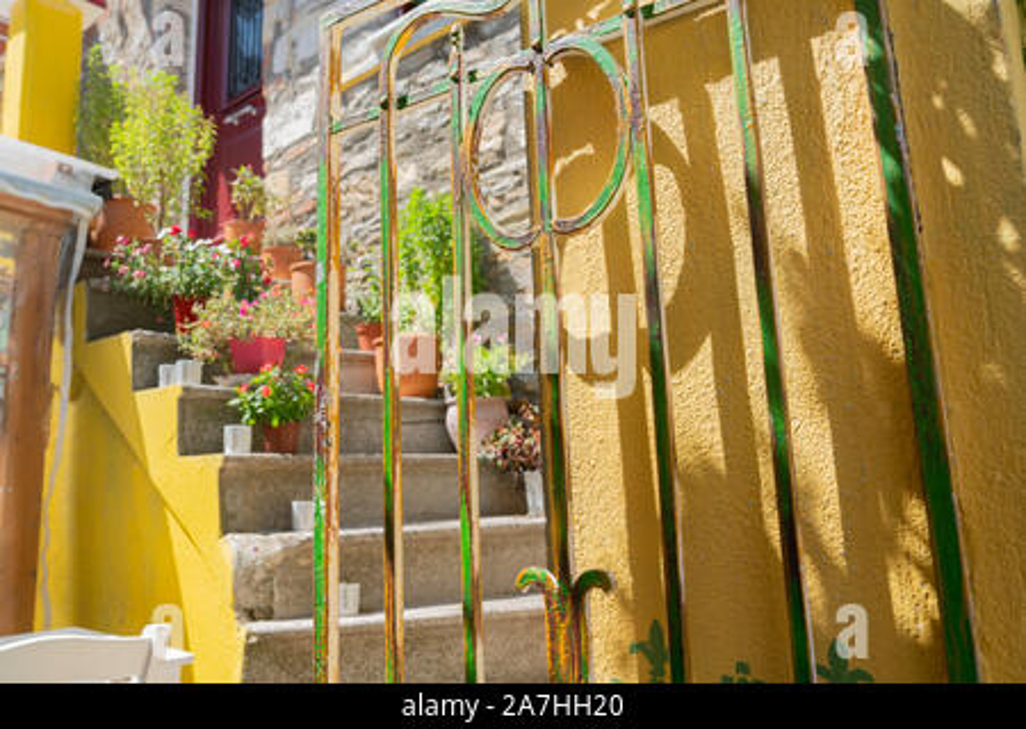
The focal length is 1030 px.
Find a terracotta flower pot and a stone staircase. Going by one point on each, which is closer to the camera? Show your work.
Terracotta flower pot: at (482, 418), depth ≈ 432.5 cm
Stone staircase: at (361, 529), depth ≈ 356.1 cm
Comparison: 356.1 < 432.5
Closer to the camera: stone staircase
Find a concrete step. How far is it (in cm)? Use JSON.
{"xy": [361, 566], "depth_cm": 341.4}
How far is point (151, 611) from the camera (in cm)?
359.0
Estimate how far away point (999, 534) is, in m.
1.979
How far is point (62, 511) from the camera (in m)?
3.973
